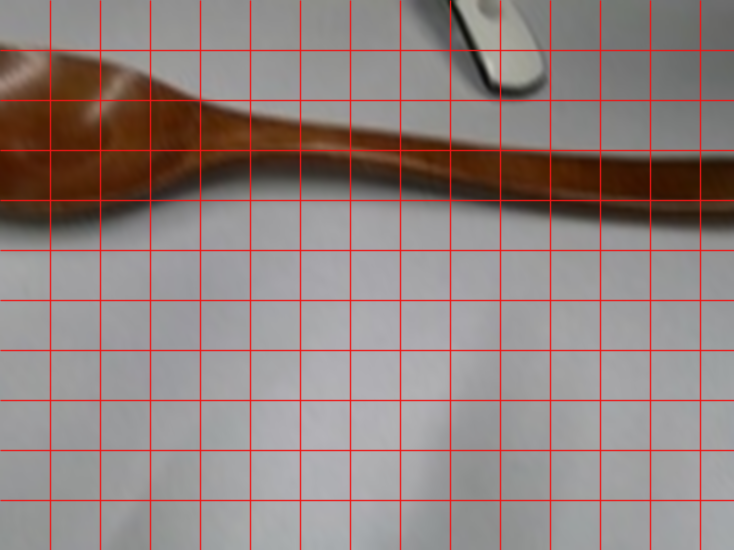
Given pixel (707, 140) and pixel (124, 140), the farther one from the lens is pixel (707, 140).
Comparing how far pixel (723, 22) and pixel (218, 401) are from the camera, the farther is pixel (723, 22).
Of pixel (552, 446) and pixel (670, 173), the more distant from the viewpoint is pixel (670, 173).
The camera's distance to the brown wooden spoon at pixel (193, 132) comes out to 16.6 cm.
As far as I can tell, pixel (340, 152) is 17.0 cm from the camera.
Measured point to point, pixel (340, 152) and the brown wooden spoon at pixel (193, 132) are 2.8 cm apart.
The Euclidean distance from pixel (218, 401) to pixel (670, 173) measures 10.5 cm.
